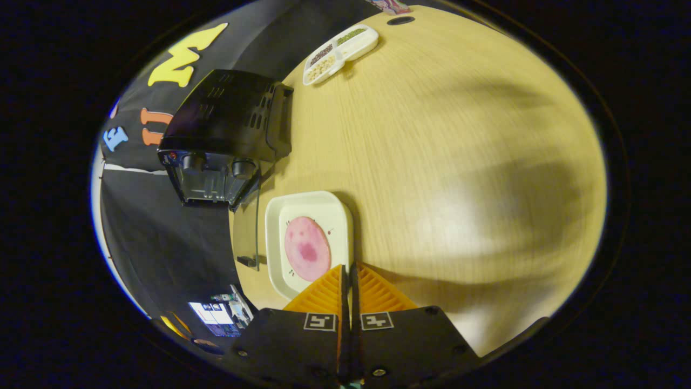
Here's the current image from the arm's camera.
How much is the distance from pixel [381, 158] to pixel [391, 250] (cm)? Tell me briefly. The distance separating pixel [381, 158] and pixel [391, 250] is roughly 8.9 cm.
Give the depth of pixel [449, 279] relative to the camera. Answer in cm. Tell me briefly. In this image, the depth of pixel [449, 279] is roughly 9.6 cm.
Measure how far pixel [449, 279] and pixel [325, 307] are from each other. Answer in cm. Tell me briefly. The Euclidean distance from pixel [449, 279] to pixel [325, 307] measures 8.8 cm.
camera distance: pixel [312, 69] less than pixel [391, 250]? nope
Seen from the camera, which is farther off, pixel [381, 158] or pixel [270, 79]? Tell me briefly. Between pixel [381, 158] and pixel [270, 79], the one lying at greater depth is pixel [270, 79].
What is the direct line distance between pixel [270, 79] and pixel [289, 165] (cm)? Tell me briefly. Pixel [270, 79] and pixel [289, 165] sit about 25.1 cm from each other.
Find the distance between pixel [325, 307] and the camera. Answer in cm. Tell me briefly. The z-distance from the camera to pixel [325, 307] is 8.2 cm.
